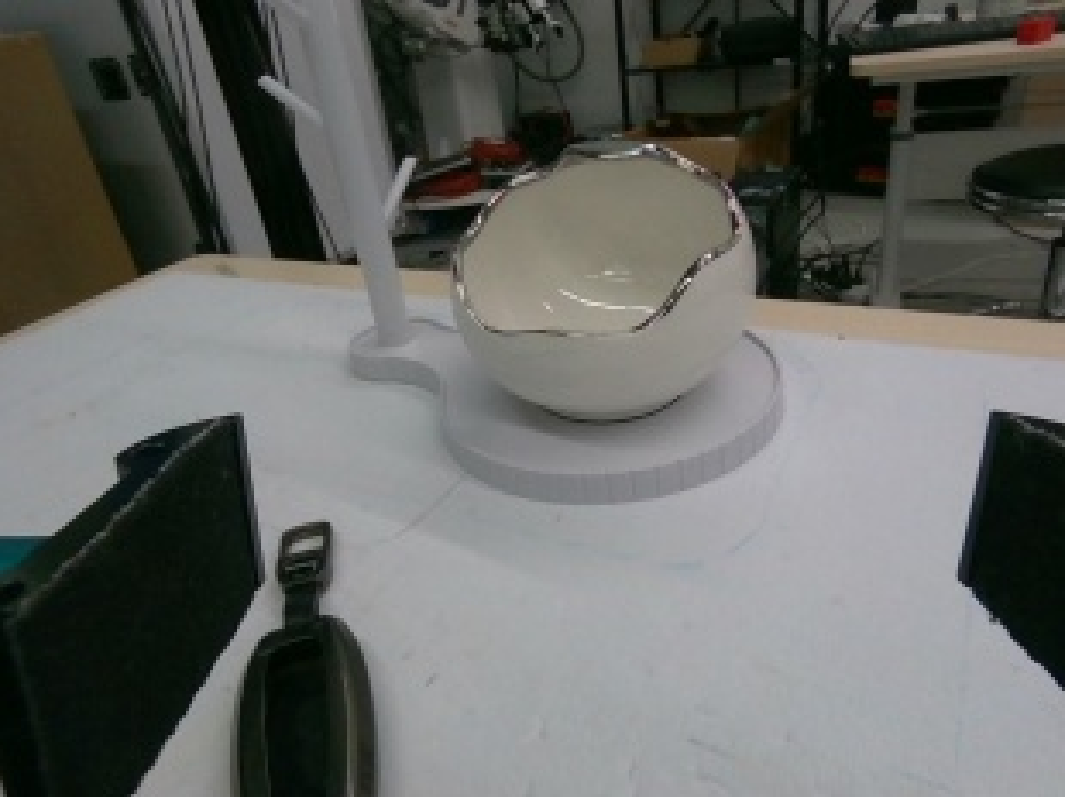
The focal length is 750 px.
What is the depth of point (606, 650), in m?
0.244
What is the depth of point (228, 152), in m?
1.667
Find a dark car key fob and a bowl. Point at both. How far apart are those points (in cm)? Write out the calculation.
Dark car key fob: at (304, 712), depth ≈ 22.4 cm
Bowl: at (602, 255), depth ≈ 37.9 cm
Gap in the image plane ≈ 20.0 cm
Depth gap = 37.9 - 22.4 = 15.5 cm
Total distance = √(gap in the image plane² + depth gap²) = √(20.0² + 15.5²) = 25.3 cm
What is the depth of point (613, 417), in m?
0.331
